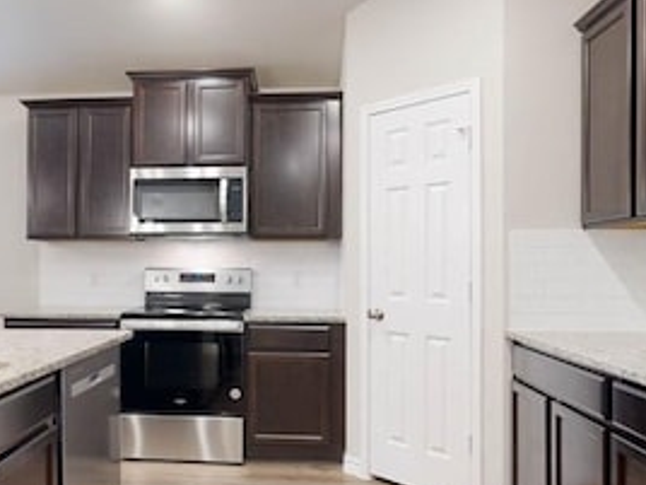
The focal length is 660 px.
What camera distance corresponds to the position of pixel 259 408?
3.98m

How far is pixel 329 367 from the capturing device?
4010mm

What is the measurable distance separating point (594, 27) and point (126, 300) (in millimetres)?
3390

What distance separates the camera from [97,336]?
104 inches

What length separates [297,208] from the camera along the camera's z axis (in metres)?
4.36

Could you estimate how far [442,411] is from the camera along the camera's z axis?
11.1ft

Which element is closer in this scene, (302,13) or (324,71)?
(302,13)

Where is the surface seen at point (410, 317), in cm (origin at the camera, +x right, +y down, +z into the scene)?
(45, 40, 357)

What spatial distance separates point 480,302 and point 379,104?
125 centimetres

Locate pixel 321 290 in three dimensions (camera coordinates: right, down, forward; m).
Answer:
(-0.03, 0.35, 4.72)

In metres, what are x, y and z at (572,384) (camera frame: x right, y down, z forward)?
(0.88, 0.51, 2.48)

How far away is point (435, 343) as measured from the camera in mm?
3448

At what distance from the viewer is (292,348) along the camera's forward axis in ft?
13.1

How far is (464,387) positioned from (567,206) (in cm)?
98

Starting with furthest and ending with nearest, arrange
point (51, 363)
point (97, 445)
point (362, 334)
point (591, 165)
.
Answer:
point (362, 334) → point (591, 165) → point (97, 445) → point (51, 363)

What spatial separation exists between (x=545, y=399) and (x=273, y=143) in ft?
7.84

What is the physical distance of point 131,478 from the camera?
11.9ft

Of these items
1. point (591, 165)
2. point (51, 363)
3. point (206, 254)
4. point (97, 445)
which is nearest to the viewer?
point (51, 363)

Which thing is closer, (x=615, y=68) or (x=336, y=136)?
(x=615, y=68)

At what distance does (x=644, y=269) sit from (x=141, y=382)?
9.18ft

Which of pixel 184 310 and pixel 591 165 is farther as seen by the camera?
pixel 184 310

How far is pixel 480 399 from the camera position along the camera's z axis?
127 inches

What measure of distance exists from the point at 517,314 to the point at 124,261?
112 inches
